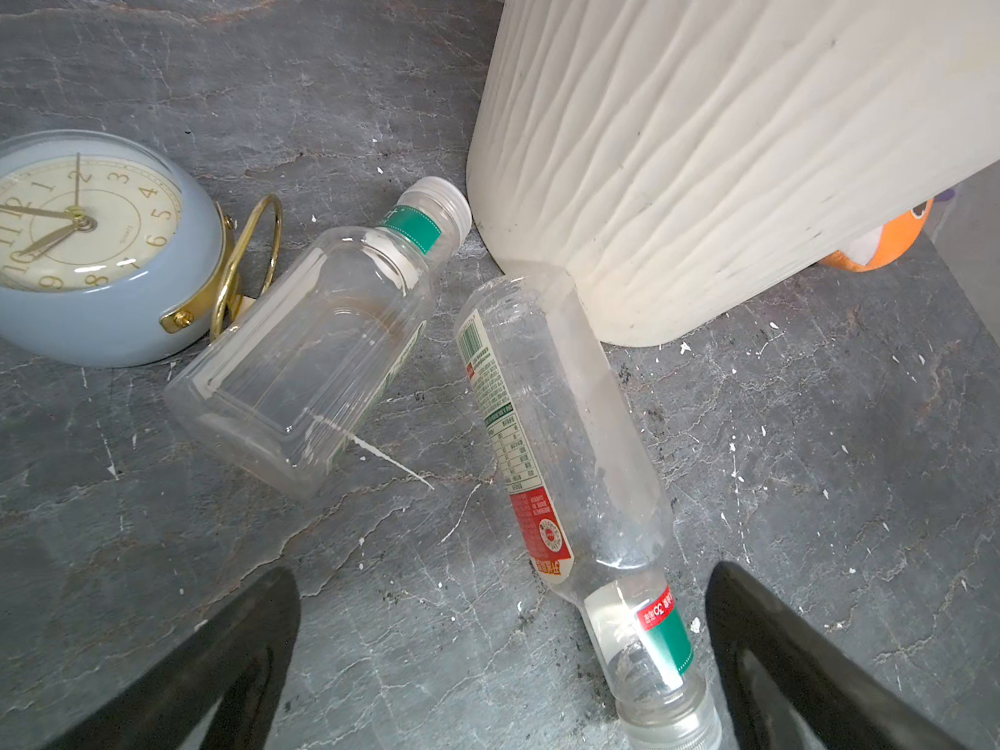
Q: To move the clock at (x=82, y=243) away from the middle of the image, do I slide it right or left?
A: left
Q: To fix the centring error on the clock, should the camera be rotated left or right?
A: left
